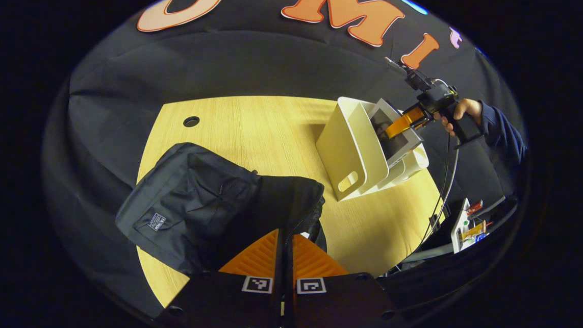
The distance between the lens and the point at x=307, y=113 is 627mm.
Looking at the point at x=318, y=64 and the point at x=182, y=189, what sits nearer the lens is the point at x=182, y=189.
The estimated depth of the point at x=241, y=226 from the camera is 295mm.
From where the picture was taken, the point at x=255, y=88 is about 552mm away.
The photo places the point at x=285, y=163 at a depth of 469mm.
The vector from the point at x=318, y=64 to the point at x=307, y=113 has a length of 234mm.
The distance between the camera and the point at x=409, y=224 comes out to 452mm.
